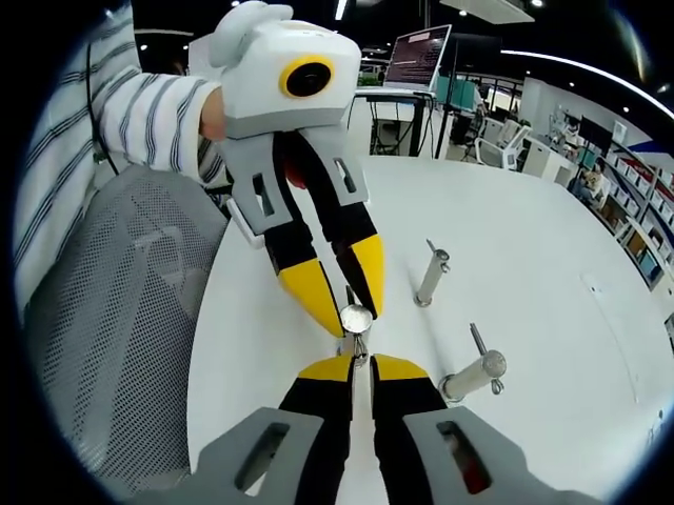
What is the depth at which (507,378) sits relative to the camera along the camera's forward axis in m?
0.148

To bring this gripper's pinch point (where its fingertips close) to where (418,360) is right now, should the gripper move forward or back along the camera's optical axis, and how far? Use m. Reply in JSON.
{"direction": "forward", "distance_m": 0.045}

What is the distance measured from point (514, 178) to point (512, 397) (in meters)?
0.660

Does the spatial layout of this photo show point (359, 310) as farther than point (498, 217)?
No

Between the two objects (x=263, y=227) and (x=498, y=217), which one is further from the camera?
(x=498, y=217)

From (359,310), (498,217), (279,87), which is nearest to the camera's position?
(279,87)

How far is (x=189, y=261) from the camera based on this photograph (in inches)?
8.84

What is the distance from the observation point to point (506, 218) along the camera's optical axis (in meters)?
0.344

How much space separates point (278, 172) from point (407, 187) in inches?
12.57

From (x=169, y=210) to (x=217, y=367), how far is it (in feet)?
0.649

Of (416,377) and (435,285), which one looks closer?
(416,377)

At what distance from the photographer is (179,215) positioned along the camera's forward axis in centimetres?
22.1

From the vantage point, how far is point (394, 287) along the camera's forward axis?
22.6cm

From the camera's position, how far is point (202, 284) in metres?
0.236

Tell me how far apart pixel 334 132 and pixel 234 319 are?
0.185m

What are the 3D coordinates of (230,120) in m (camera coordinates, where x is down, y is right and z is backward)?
(-0.071, -0.063, -0.087)

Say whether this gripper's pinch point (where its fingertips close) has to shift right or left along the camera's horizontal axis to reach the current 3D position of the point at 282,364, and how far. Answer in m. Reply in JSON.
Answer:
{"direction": "left", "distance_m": 0.061}

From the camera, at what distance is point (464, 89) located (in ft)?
3.732

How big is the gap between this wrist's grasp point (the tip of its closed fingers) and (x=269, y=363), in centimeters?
8.6

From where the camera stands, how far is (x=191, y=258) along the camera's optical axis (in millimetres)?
229

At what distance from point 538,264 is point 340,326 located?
1.093 feet

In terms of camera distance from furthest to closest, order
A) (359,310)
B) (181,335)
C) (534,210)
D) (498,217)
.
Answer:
1. (534,210)
2. (498,217)
3. (181,335)
4. (359,310)

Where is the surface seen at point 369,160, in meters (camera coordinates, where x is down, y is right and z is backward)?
(-0.226, 0.041, -0.482)

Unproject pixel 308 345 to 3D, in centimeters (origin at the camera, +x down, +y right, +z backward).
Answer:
(7.5, -3.7, -17.7)

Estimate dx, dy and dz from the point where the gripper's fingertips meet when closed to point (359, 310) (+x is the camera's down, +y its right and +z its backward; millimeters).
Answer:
(-30, 1, -5)

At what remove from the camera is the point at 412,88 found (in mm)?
486

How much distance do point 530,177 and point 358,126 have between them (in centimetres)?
145.3
